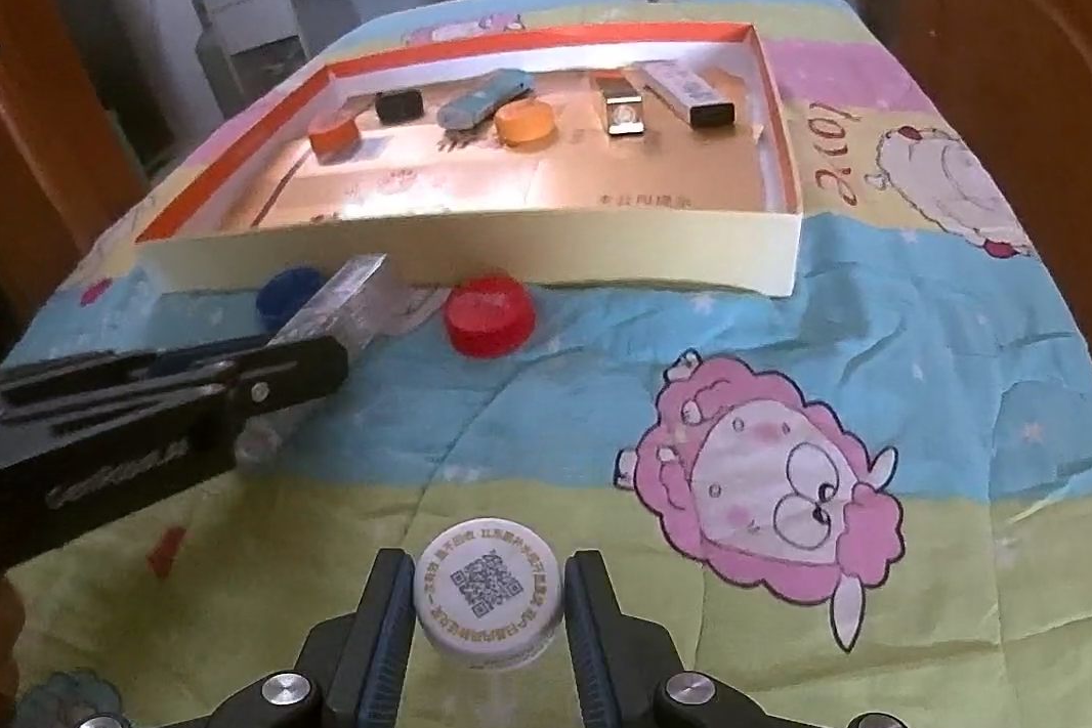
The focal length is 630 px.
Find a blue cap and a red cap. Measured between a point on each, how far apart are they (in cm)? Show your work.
Blue cap: pixel (292, 288), depth ~ 24.6 cm
Red cap: pixel (492, 310), depth ~ 20.7 cm
Difference in the image plane ~ 8.3 cm
Depth difference = 24.6 - 20.7 = 3.9 cm
Total distance = sqrt(difference in the image plane**2 + depth difference**2) = sqrt(8.3**2 + 3.9**2) = 9.2 cm
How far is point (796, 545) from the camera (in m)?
0.14
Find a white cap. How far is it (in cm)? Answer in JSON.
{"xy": [486, 583], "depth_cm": 11.7}
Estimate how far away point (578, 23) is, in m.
0.46
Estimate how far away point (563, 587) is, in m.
0.12
